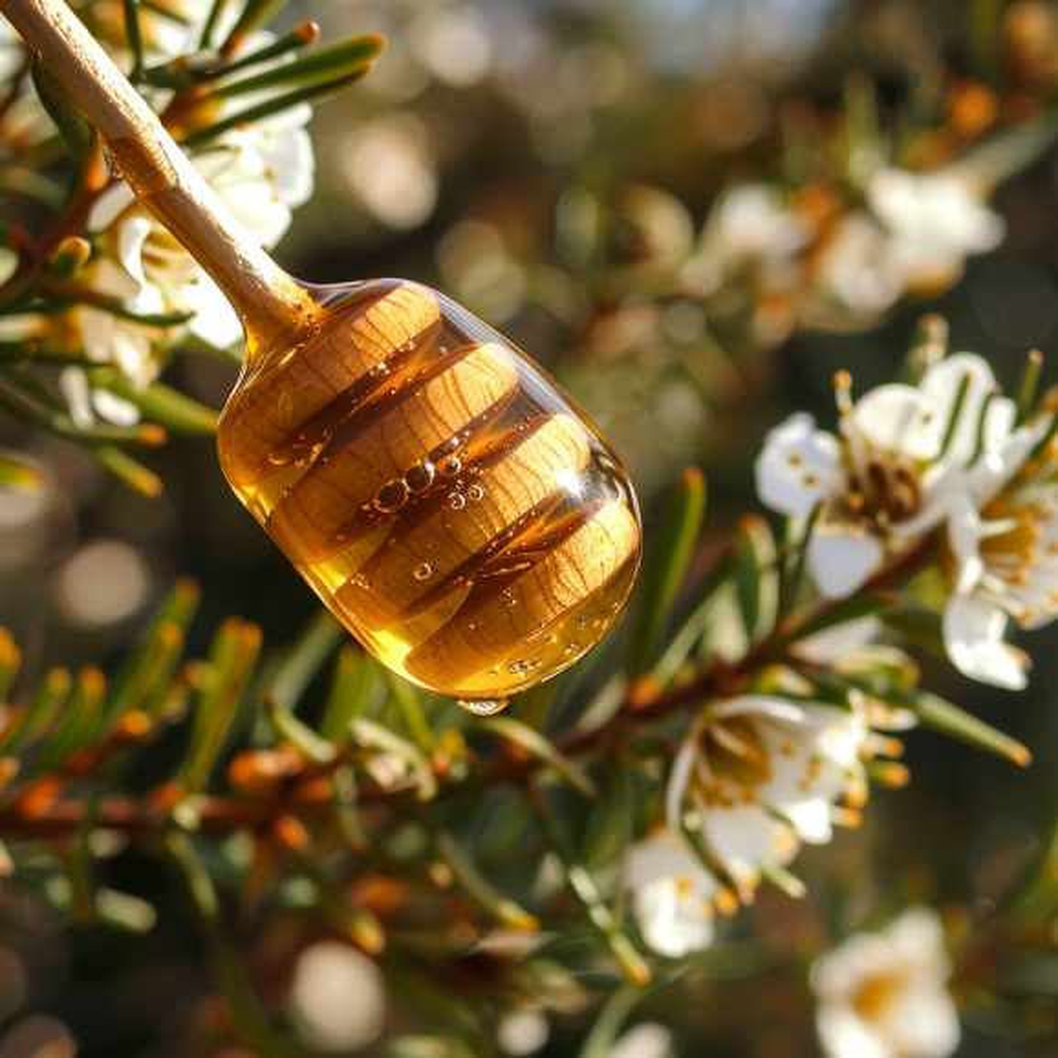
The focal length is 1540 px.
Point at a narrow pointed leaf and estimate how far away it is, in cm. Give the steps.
Pixel: (222, 950)
Edge pixels: (171, 830), (269, 1057)
Size in pixels = sqrt((269 - 171)^2 + (1057 - 830)^2) = 247 px
Actual size: about 2.6 cm
Depth = focal length * actual size / size in pixels = 1540 * 2.6 / 247 = 16.2 cm
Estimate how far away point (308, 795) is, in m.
0.157
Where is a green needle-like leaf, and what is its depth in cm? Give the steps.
Pixel: (667, 568)
Edge pixels: (634, 678), (696, 467)
Size in pixels = sqrt((696 - 634)^2 + (678 - 467)^2) = 220 px
Actual size: about 2.2 cm
Depth = focal length * actual size / size in pixels = 1540 * 2.2 / 220 = 15.4 cm
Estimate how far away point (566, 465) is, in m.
0.118
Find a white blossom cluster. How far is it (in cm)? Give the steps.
Pixel: (932, 496)
Edge pixels: (793, 416), (1057, 599)
Size in pixels = sqrt((1057 - 793)^2 + (599 - 416)^2) = 321 px
Actual size: about 3.0 cm
Depth = focal length * actual size / size in pixels = 1540 * 3.0 / 321 = 14.4 cm
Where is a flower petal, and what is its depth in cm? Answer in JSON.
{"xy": [798, 467], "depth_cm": 14.9}
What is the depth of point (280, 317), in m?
0.117
